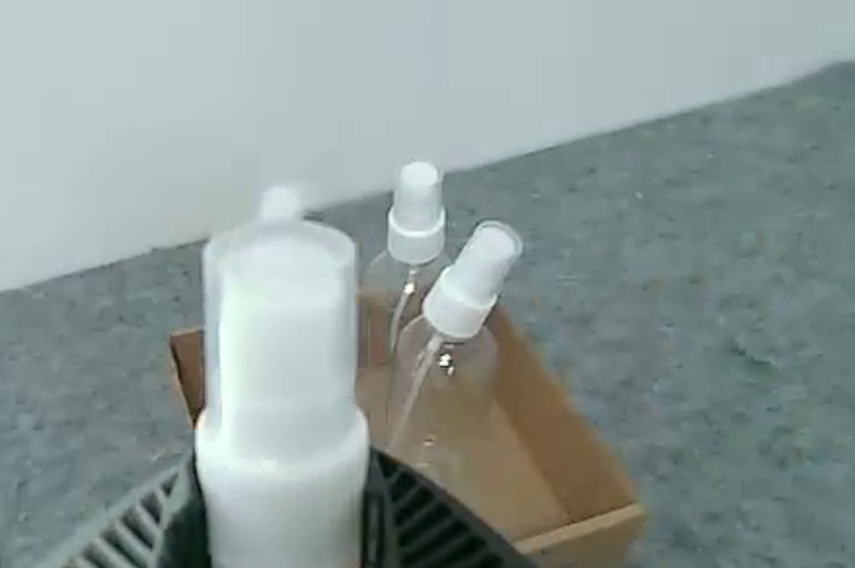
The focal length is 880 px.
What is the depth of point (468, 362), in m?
0.35
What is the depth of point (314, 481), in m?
0.12
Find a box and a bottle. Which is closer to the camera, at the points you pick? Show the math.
Box: at (559, 497), depth ≈ 40.5 cm
Bottle: at (446, 351), depth ≈ 34.2 cm
Comparison: 34.2 < 40.5
Answer: bottle
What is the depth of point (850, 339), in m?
0.48
